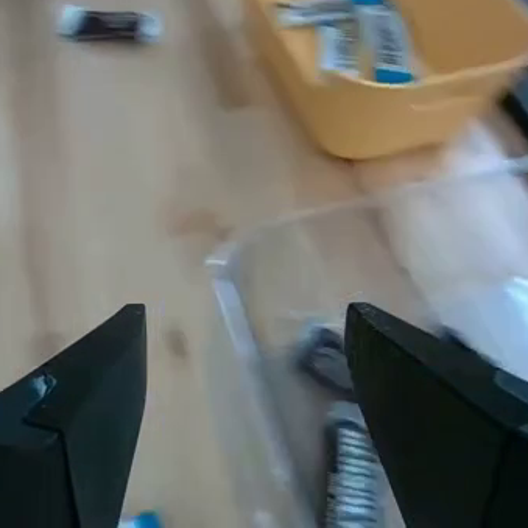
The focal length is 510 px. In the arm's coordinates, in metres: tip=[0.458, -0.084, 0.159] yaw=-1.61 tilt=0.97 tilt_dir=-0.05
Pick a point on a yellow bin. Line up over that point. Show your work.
Yellow bin: at (475, 30)
Spot straight below the gripper: (229, 478)
Offset right in the image ≈ 0.170 m
Offset up in the image ≈ 0.275 m
Image right, in the arm's axes = (cos(yaw), sin(yaw)) = (cos(-1.61), sin(-1.61)) = (-0.039, -0.999)
Image up, in the arm's axes = (-sin(yaw), cos(yaw)) = (0.999, -0.039)
Move = offset right × image right + offset up × image up = 0.170 × (-0.039, -0.999) + 0.275 × (0.999, -0.039) = (0.268, -0.181) m
Goal = tip + move = (0.458, -0.084) + (0.268, -0.181) = (0.726, -0.265) m
Distance to move = √(0.268² + (-0.181)²) = 0.323 m
Lined up to begin with (within 0.02 m)? 0.323 ≥ 0.02, so no
